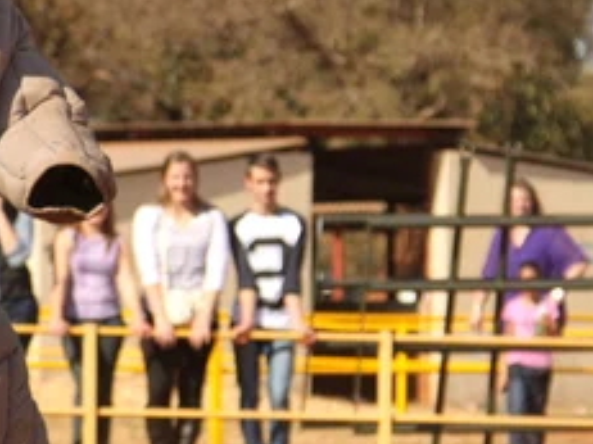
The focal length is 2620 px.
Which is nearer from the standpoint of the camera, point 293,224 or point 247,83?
point 293,224

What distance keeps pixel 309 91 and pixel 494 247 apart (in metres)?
31.0

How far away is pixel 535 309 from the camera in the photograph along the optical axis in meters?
16.5

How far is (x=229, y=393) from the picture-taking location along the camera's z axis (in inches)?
866

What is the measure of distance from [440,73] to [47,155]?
4042 centimetres

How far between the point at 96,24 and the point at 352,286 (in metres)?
33.1

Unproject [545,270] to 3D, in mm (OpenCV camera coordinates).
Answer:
(1473, 289, 15545)

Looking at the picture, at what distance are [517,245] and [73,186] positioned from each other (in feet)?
33.1

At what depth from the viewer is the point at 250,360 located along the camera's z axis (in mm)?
14699

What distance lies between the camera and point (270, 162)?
48.1 ft

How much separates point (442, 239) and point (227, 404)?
4.03 m

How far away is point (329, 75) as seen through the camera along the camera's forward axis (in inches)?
1847

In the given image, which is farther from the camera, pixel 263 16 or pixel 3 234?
pixel 263 16

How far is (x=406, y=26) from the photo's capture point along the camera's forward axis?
47103mm

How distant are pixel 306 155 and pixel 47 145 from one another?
65.4ft

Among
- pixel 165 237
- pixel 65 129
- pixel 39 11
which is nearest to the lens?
pixel 65 129

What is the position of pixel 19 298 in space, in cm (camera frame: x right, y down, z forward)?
(-159, 44, 1496)

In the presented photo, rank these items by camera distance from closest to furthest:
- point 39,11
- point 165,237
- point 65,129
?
point 65,129, point 165,237, point 39,11

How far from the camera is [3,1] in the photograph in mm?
6449

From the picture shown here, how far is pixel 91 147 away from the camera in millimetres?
6235

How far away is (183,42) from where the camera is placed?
157 feet

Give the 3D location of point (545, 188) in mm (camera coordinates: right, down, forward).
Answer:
(2544, -340, 26871)

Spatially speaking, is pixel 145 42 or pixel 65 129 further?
pixel 145 42
